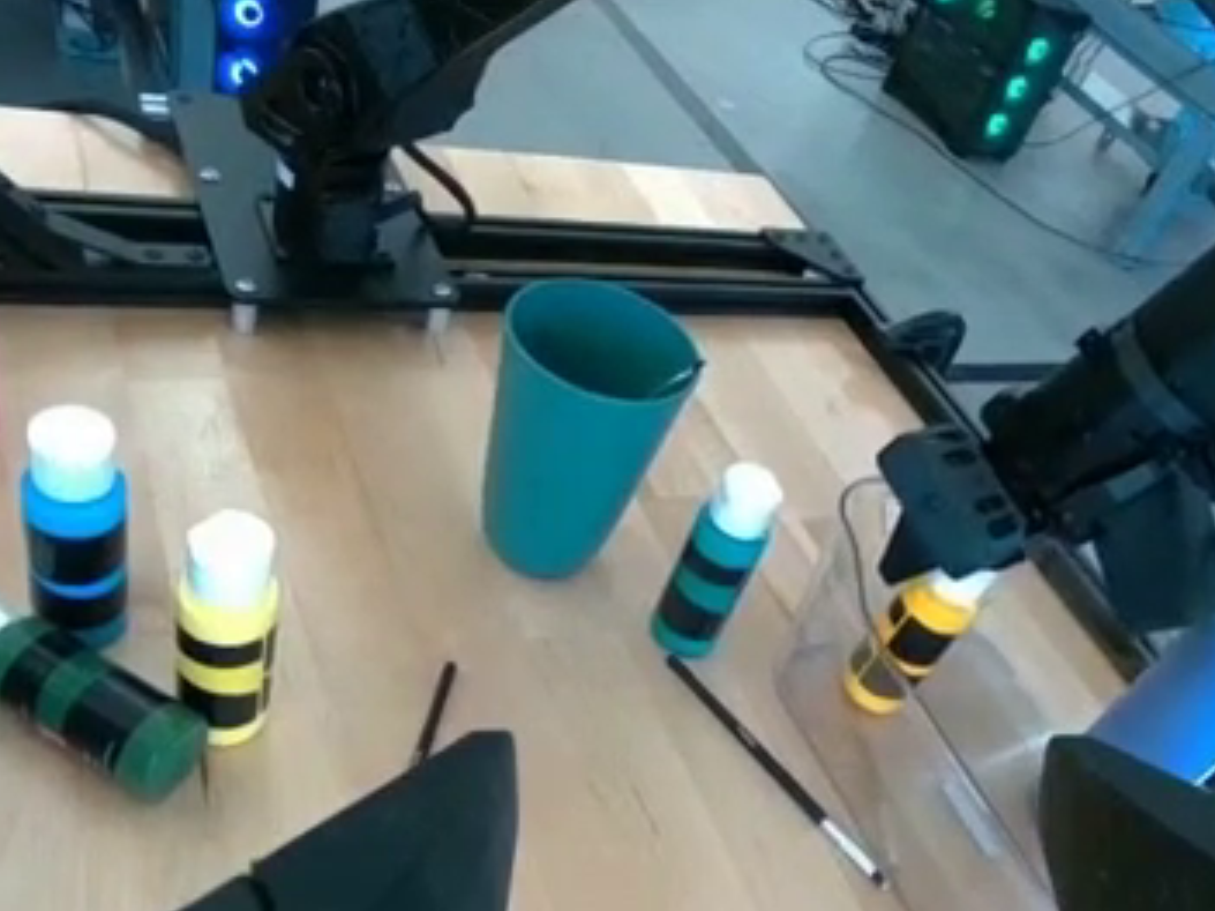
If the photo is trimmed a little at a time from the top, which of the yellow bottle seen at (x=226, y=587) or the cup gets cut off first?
the cup
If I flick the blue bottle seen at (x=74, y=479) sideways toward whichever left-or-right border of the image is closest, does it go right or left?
left
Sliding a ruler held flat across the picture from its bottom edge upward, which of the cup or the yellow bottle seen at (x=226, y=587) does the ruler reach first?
the yellow bottle
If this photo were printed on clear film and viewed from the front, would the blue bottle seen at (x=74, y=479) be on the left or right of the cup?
left
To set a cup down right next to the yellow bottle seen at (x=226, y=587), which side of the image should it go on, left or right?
left
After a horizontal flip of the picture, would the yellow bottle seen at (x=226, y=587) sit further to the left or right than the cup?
right
